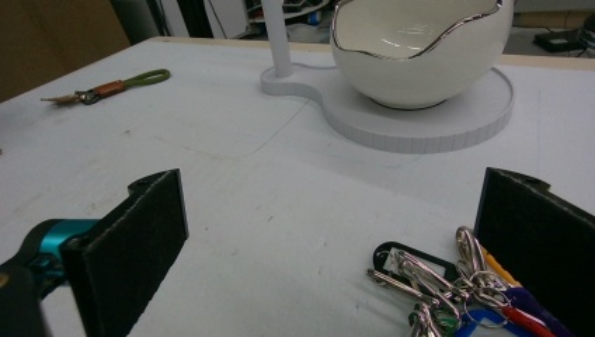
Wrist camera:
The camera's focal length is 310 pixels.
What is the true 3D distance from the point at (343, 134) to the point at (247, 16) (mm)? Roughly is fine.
2597 millimetres.
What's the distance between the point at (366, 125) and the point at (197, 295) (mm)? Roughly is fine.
175 millimetres.
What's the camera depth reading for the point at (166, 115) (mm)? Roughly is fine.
348 millimetres.
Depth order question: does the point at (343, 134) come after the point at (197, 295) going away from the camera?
Yes.
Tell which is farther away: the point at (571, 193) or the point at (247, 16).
The point at (247, 16).
